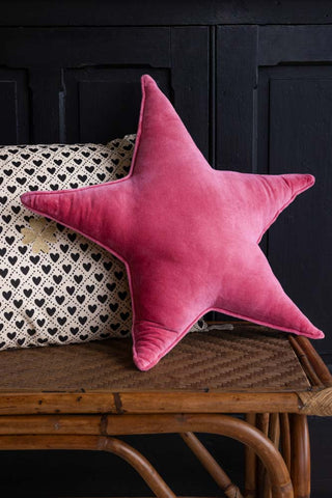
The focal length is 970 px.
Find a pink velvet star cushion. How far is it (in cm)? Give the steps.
Location: (184, 233)
Edge pixels: (128, 175), (312, 337)
Size in pixels = sqrt((312 - 128)^2 + (337 - 175)^2) = 245 px
Physical size: about 37.5 cm
Distance = focal length * physical size / size in pixels = 970 * 37.5 / 245 = 148.5 cm
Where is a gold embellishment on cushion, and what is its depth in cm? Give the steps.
Location: (38, 234)
Edge pixels: (34, 218), (43, 251)
Size in pixels = sqrt((43 - 34)^2 + (251 - 218)^2) = 34 px
Physical size: about 5.4 cm
Distance = focal length * physical size / size in pixels = 970 * 5.4 / 34 = 154.1 cm
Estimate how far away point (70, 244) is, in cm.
152.1
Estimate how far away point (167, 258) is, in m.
1.457
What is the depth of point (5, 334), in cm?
149.5
